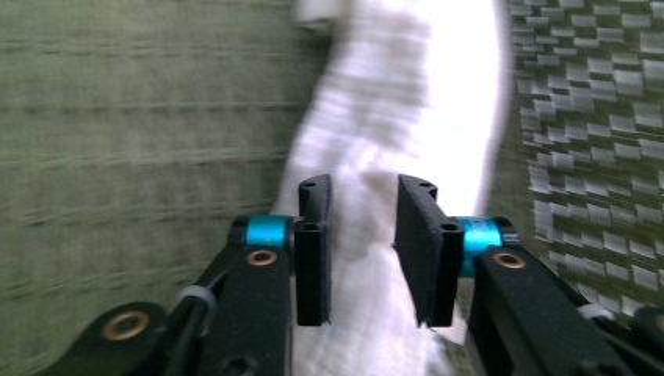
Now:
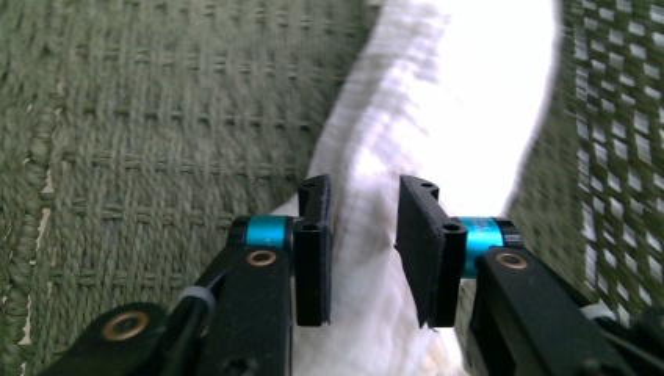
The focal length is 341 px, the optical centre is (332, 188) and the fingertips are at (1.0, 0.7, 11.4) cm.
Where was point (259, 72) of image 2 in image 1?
[181, 55]
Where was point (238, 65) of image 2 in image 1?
[158, 48]
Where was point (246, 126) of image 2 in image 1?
[175, 113]
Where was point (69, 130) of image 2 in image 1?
out of view
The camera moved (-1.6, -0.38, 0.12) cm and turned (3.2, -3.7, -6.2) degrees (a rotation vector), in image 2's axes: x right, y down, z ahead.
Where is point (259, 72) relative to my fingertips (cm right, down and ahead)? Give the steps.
Match in image 1: (181, 55)
Lens distortion: small
Corrected for the turn = (181, 55) rotated by (-3.2, 3.7, 6.2) degrees = (223, 66)
Disparity in x = 223 − 259 = -36 px
Pixels from centre = 223 − 332 = -109 px
Depth = (focal length × move right − pixels from centre × move ahead) / disparity = (341 × (-1.6) − (-109) × 0.12) / (-36) = (-545.6 − (-13.08)) / (-36) = -532.52 / (-36) = 14.8 cm
Right of the camera = (x − centre x) × depth / focal length = (259 − 332) × 14.8 / 341 = -3.2 cm
Down from the camera = (y − centre y) × depth / focal length = (72 − 188) × 14.8 / 341 = -5.0 cm
Offset = (right, down, depth) − fingertips = (-3.2, -5.0, 14.8) − (1.0, 0.7, 11.4) = (-4.2, -5.7, 3.4) cm
Between the fingers? no
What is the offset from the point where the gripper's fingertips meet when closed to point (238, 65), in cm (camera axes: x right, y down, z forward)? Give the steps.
Match in image 1: (158, 48)
Lens distortion: small
Corrected for the turn = (158, 48) rotated by (-3.2, 3.7, 6.2) degrees = (202, 58)
Disparity in x = 202 − 238 = -36 px
Pixels from centre = 202 − 332 = -130 px
Depth = (focal length × move right − pixels from centre × move ahead) / disparity = (341 × (-1.6) − (-130) × 0.12) / (-36) = (-545.6 − (-15.6)) / (-36) = -530 / (-36) = 14.7 cm
Right of the camera = (x − centre x) × depth / focal length = (238 − 332) × 14.7 / 341 = -4.1 cm
Down from the camera = (y − centre y) × depth / focal length = (65 − 188) × 14.7 / 341 = -5.3 cm
Offset = (right, down, depth) − fingertips = (-4.1, -5.3, 14.7) − (1.0, 0.7, 11.4) = (-5.1, -6.0, 3.3) cm
Between the fingers? no
